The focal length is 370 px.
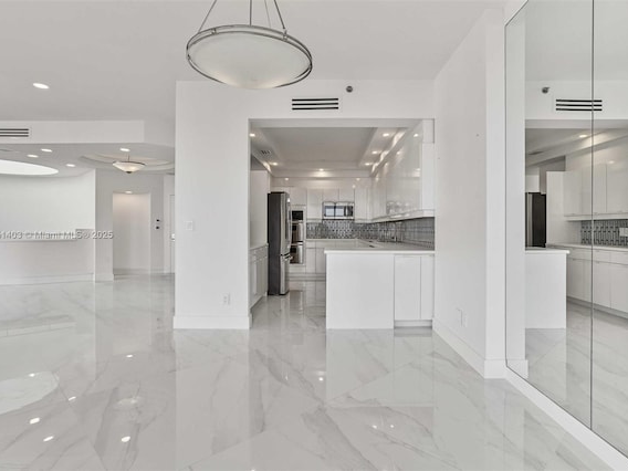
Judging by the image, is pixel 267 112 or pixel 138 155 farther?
pixel 138 155

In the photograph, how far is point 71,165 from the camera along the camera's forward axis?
7.83 m

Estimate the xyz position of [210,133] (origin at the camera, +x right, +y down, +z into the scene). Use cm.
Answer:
(-113, -112, 409)

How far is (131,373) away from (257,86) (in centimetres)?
231

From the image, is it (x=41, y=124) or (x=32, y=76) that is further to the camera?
(x=41, y=124)

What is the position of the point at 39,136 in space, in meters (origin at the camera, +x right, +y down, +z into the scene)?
(-4.07, -1.47, 5.60)

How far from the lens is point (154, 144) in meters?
5.80

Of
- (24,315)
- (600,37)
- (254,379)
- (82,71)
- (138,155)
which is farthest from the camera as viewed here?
(138,155)

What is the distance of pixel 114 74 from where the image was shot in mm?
3936

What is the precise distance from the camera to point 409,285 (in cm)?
407

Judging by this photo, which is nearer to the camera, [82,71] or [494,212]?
[494,212]

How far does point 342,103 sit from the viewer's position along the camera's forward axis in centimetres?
400

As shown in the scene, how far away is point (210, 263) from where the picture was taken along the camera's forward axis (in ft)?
13.4

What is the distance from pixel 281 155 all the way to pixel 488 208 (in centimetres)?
511

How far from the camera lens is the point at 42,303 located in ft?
19.0

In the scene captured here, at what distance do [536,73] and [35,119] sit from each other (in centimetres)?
641

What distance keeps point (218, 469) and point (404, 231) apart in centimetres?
543

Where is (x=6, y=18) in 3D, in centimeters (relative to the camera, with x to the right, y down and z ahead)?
(-237, -167, 291)

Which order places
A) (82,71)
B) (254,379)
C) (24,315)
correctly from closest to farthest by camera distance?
1. (254,379)
2. (82,71)
3. (24,315)

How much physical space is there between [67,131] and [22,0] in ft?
11.0

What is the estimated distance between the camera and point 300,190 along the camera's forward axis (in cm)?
855

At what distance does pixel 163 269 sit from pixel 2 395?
7.47 m

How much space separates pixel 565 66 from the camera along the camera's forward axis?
206 centimetres
